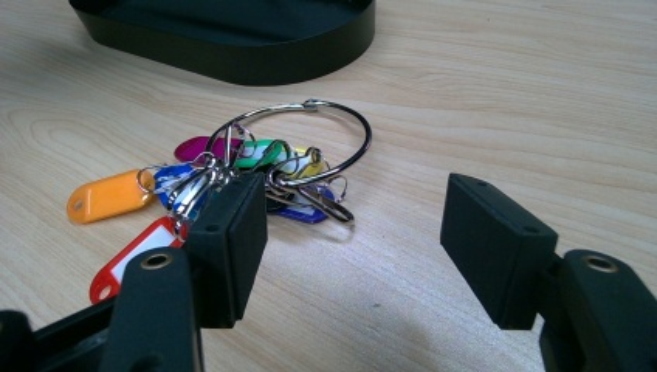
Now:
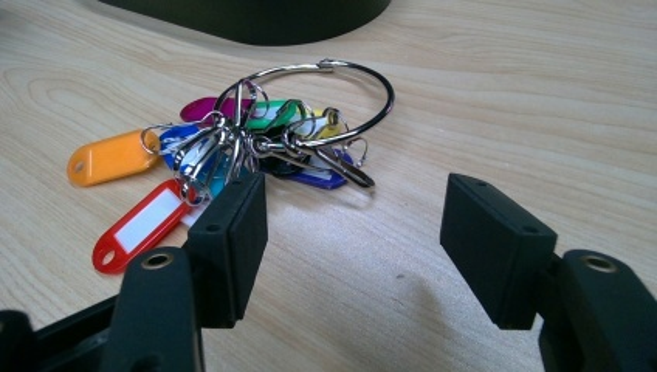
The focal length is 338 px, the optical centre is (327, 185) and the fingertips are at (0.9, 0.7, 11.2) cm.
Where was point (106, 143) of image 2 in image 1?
[104, 182]
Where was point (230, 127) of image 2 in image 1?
[220, 168]
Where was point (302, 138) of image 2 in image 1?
[286, 177]
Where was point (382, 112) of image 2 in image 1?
[362, 148]
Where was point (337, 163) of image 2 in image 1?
[318, 200]
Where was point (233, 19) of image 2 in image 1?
[224, 62]
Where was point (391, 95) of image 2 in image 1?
[368, 132]
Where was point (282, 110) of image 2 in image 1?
[268, 150]
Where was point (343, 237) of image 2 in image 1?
[324, 269]
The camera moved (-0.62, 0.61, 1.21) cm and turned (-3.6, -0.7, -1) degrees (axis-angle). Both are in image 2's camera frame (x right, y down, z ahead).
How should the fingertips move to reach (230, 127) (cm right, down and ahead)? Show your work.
Same point in image 1: (220, 168)
Lens distortion: small
Without the rotation = (220, 168) rotated by (3.6, 0.7, 1) degrees = (224, 145)
Shift in y = 145 - 127 = 18 px
Pixels from centre = 145 - 185 = -40 px
Depth = (focal length · move down - pixels from centre · move ahead) / shift = (338 · 0.61 - (-40) · 1.21) / 18 = (206.18 - (-48.4)) / 18 = 254.58 / 18 = 14.1 cm
Right of the camera = (x - centre x) · depth / focal length = (230 - 327) · 14.1 / 338 = -4.0 cm
Down from the camera = (y - centre y) · depth / focal length = (127 - 185) · 14.1 / 338 = -2.4 cm
Offset = (right, down, depth) - fingertips = (-4.0, -2.4, 14.1) - (0.9, 0.7, 11.2) = (-4.9, -3.1, 2.9) cm
If I closed now, would that point be between the fingertips? no
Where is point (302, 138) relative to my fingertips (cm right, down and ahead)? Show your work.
Same point in image 1: (286, 177)
Lens distortion: small
Without the rotation = (286, 177) rotated by (3.6, 0.7, 1) degrees = (290, 155)
Shift in y = 155 - 138 = 17 px
Pixels from centre = 155 - 185 = -30 px
Depth = (focal length · move down - pixels from centre · move ahead) / shift = (338 · 0.61 - (-30) · 1.21) / 17 = (206.18 - (-36.3)) / 17 = 242.48 / 17 = 14.3 cm
Right of the camera = (x - centre x) · depth / focal length = (302 - 327) · 14.3 / 338 = -1.1 cm
Down from the camera = (y - centre y) · depth / focal length = (138 - 185) · 14.3 / 338 = -2.0 cm
Offset = (right, down, depth) - fingertips = (-1.1, -2.0, 14.3) - (0.9, 0.7, 11.2) = (-2.0, -2.7, 3.1) cm
If I closed now, would that point be between the fingertips? no
